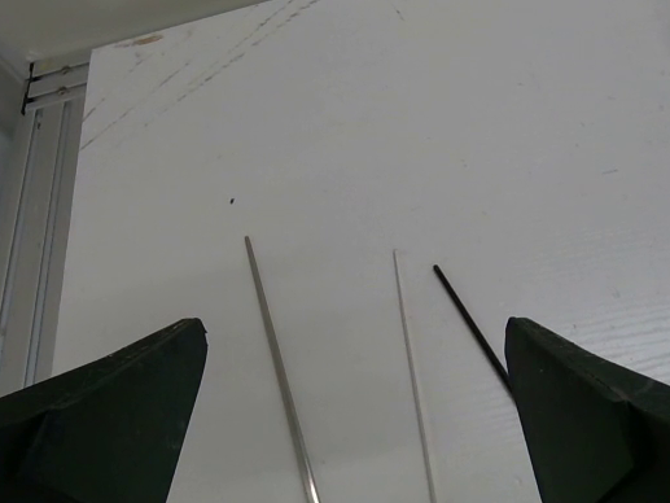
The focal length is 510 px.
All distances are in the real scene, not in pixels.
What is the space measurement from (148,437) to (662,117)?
1.245ft

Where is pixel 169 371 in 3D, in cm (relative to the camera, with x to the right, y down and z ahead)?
(-4.1, 3.0, 12.7)

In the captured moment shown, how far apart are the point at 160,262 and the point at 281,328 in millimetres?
110

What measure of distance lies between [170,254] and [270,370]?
122 mm

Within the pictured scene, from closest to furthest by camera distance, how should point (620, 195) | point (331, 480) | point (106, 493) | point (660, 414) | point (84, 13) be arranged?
point (660, 414)
point (106, 493)
point (331, 480)
point (620, 195)
point (84, 13)

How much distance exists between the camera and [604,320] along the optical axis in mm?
284

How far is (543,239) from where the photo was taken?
317mm

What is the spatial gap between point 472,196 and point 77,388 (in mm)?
293

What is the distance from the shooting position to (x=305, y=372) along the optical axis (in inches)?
12.16

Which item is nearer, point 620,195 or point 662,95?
point 620,195

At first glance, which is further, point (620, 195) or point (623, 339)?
point (620, 195)

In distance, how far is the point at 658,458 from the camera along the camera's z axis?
0.066 meters

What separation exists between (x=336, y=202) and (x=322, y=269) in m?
0.053

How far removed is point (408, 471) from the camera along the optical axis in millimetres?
269

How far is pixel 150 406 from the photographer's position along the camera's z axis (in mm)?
116

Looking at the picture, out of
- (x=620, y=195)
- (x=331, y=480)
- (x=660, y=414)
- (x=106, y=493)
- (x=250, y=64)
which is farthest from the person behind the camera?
(x=250, y=64)

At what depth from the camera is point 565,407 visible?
9.9cm

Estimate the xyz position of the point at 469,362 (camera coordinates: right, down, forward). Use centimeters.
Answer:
(7.9, 6.5, 29.0)

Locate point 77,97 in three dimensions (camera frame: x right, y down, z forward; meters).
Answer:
(-0.247, -0.147, 0.510)

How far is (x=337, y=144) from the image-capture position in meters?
0.391

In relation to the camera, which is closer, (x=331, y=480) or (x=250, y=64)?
(x=331, y=480)

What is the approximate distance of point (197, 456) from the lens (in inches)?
11.76

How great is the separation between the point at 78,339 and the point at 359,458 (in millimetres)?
212
